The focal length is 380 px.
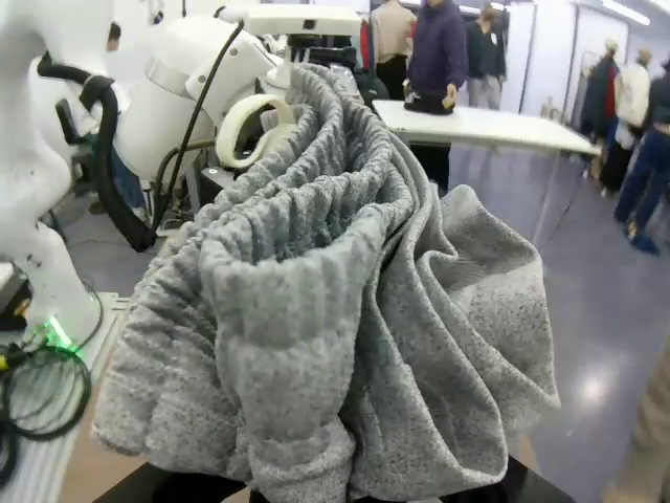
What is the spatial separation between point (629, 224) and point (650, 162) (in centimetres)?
55.9

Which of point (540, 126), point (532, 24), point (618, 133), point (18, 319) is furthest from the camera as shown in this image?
point (532, 24)

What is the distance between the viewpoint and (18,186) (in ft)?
1.69

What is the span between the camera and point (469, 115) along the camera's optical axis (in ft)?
6.03

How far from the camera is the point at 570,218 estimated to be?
2.65m

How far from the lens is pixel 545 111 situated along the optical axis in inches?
152.70

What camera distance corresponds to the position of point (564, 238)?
2386 mm

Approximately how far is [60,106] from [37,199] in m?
2.40

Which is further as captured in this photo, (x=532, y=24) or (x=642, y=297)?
(x=532, y=24)

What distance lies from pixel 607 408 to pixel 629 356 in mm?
405

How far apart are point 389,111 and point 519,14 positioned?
4.64 meters

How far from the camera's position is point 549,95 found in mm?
4191

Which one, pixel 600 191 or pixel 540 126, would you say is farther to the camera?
pixel 600 191

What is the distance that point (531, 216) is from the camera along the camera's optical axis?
2.67 m

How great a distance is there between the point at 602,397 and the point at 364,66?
3.37 metres

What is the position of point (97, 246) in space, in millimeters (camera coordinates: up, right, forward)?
(144, -1719, 2401)

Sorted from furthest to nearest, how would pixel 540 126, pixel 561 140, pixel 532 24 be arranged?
1. pixel 532 24
2. pixel 540 126
3. pixel 561 140

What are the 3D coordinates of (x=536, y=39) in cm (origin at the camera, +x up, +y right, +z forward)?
(318.4, 282.9, 413.9)

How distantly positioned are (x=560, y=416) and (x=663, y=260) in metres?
1.96

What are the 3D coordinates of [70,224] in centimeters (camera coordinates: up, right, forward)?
(35.2, -222.5, 266.3)

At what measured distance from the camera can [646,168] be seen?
225.5 cm

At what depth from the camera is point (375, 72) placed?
3.43 metres

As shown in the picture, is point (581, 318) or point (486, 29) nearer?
point (581, 318)
